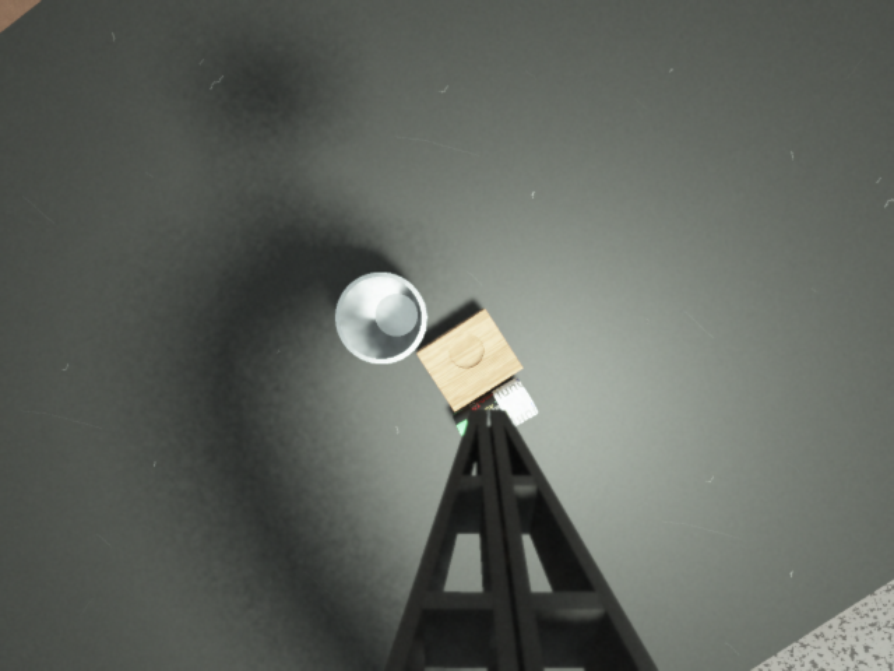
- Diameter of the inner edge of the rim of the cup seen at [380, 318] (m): 0.053
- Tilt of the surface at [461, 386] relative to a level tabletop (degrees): 0
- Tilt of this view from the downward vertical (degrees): 4
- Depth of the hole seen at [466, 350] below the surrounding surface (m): 0.004
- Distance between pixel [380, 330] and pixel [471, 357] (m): 0.079
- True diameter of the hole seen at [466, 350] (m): 0.027
